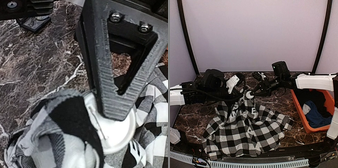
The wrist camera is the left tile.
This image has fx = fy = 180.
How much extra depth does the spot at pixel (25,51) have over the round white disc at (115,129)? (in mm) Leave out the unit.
324
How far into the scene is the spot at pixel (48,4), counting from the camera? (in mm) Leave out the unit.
121
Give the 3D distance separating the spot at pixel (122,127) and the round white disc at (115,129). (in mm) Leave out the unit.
5
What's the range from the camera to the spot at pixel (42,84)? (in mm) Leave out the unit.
379
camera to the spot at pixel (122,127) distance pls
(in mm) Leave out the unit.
107
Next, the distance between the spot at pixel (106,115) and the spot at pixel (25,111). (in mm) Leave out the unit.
283
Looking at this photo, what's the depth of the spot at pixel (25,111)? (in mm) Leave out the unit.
348
